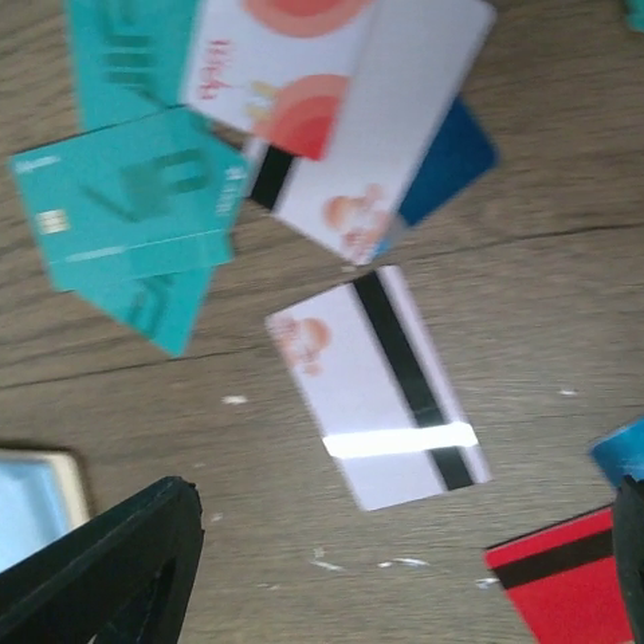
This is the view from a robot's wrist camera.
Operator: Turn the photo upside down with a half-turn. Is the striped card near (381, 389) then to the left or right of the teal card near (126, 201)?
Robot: left
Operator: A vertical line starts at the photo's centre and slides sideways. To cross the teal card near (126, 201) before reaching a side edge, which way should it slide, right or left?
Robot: left
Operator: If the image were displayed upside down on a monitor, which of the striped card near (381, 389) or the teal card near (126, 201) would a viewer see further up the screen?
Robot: the striped card
